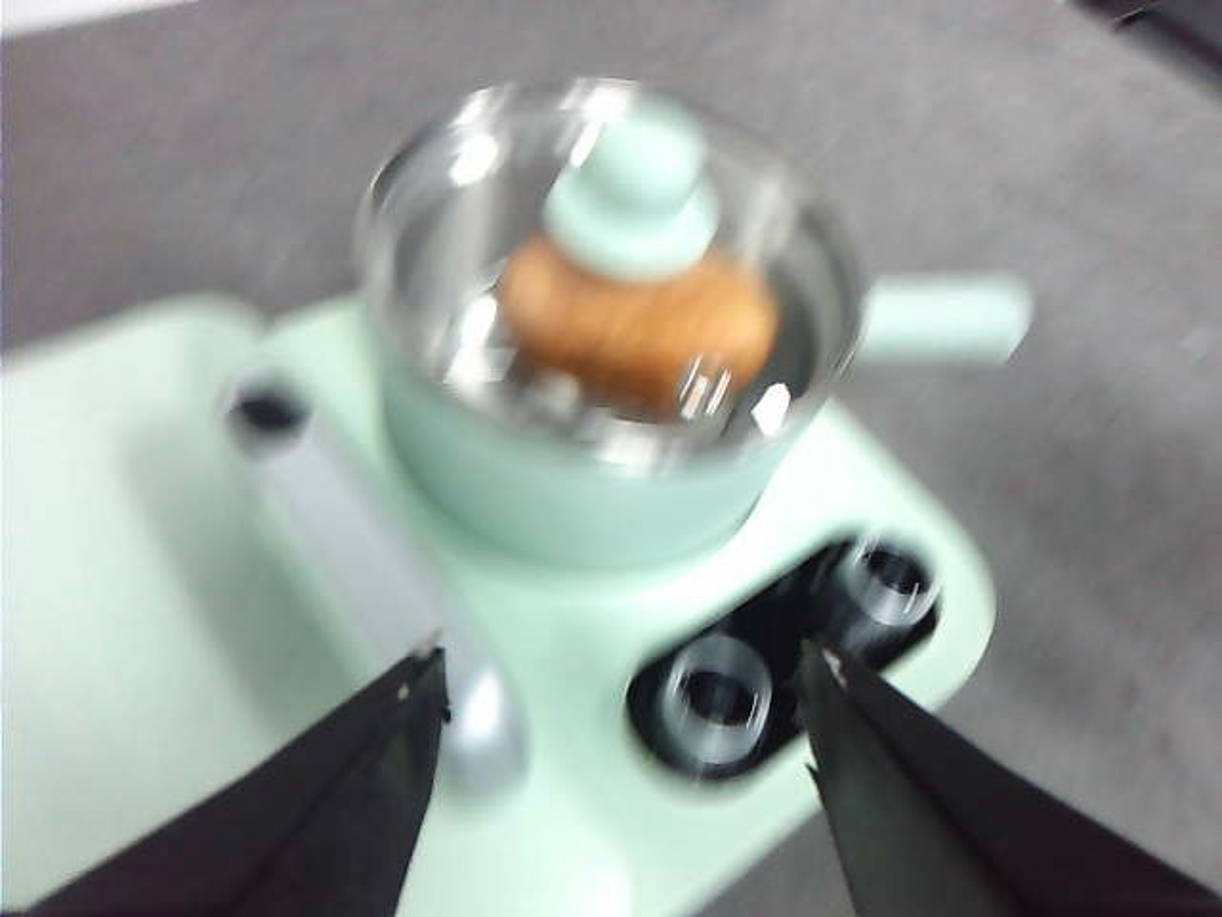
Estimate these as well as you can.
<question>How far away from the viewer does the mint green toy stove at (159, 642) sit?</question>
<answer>Roughly 23.7 cm.</answer>
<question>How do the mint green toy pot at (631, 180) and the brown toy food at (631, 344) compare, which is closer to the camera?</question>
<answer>Going with the mint green toy pot.</answer>
